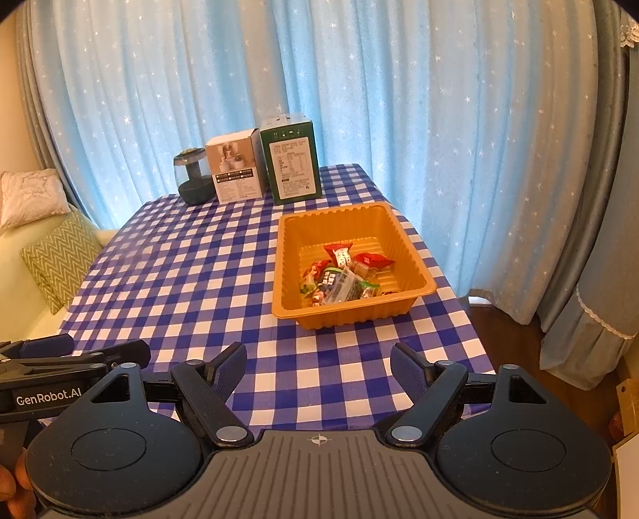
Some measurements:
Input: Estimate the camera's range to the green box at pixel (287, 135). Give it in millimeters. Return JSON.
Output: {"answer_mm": 654}
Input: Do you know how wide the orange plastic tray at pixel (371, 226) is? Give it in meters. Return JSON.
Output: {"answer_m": 0.217}
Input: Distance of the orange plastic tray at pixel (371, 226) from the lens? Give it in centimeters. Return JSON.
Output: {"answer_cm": 58.6}
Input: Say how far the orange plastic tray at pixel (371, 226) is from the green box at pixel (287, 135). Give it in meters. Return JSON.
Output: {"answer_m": 0.302}
